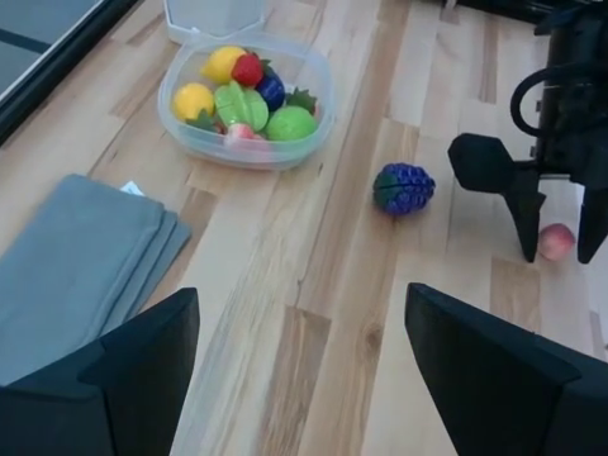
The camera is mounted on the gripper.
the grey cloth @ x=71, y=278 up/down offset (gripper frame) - 0.093 m down.
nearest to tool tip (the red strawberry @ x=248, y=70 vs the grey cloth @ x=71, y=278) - The grey cloth.
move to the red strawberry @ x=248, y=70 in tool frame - 0.025 m left, 0.068 m up, 0.348 m forward.
